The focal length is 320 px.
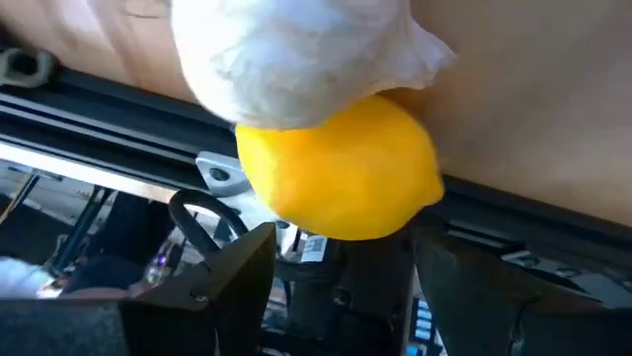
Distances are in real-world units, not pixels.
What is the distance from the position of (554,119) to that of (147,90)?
0.523ft

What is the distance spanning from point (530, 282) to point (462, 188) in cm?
8.3

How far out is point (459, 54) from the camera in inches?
3.50

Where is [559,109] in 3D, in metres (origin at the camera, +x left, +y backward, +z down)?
(-0.074, -0.098, -0.022)

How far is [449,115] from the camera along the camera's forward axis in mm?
112

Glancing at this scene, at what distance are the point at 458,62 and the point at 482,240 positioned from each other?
9.5 cm

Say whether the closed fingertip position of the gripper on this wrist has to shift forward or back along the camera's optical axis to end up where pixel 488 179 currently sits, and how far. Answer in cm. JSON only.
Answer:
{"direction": "forward", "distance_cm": 3.5}

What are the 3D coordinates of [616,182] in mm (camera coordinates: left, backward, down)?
(-117, -125, 1)

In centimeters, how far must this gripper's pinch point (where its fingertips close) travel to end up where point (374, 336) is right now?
4.2

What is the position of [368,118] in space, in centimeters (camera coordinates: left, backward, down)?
(-1.4, -8.8, -1.7)

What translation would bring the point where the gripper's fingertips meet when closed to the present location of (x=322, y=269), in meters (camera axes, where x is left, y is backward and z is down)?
(0.009, -0.030, 0.019)

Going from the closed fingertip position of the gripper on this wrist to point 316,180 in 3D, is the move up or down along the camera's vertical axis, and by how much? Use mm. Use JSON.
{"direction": "up", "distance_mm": 19}

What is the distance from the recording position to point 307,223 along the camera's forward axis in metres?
0.092

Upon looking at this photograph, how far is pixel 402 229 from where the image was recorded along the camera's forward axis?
0.129 meters

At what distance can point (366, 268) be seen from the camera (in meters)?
0.122

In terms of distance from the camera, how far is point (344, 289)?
12.5 centimetres

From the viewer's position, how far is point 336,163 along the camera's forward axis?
3.33 inches

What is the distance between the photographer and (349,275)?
0.125 meters

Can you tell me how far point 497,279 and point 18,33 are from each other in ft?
0.614

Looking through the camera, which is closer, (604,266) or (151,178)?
(604,266)

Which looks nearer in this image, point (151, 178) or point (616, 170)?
point (616, 170)

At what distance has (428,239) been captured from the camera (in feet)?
0.309

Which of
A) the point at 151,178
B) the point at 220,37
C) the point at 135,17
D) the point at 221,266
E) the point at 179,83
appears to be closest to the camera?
the point at 220,37

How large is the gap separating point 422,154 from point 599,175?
0.282 ft

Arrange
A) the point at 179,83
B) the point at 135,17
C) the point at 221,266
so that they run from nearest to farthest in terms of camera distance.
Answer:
the point at 221,266 → the point at 135,17 → the point at 179,83

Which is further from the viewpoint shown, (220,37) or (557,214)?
(557,214)

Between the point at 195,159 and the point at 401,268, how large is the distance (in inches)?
4.09
